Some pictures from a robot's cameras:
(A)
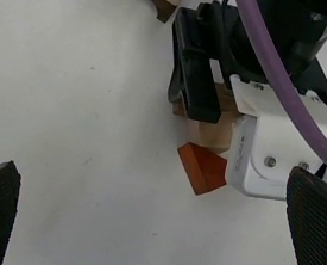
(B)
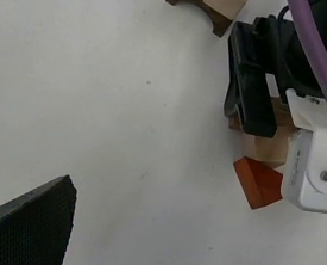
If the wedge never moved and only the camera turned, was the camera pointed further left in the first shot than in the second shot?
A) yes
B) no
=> B)
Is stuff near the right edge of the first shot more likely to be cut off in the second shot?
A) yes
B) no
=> A)
